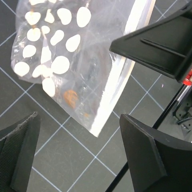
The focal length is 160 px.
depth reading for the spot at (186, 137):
44.9 cm
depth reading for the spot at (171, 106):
44.4 cm
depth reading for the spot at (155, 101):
43.1 cm
